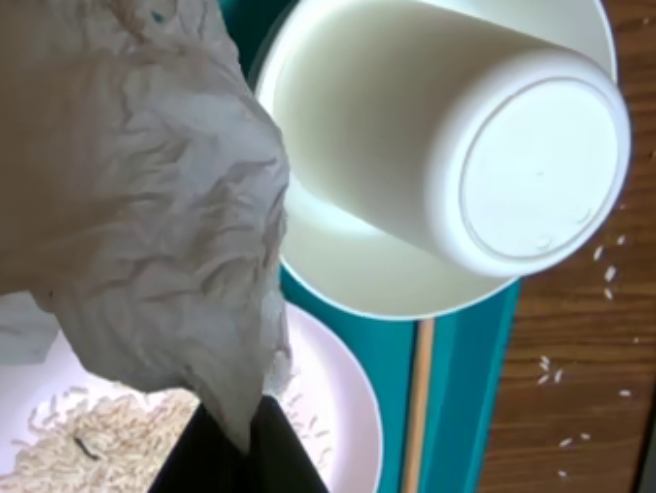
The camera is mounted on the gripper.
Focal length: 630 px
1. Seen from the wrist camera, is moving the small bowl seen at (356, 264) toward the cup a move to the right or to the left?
Right.
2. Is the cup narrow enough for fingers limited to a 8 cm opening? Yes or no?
Yes.
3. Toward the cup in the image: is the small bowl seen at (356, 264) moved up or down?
Up.
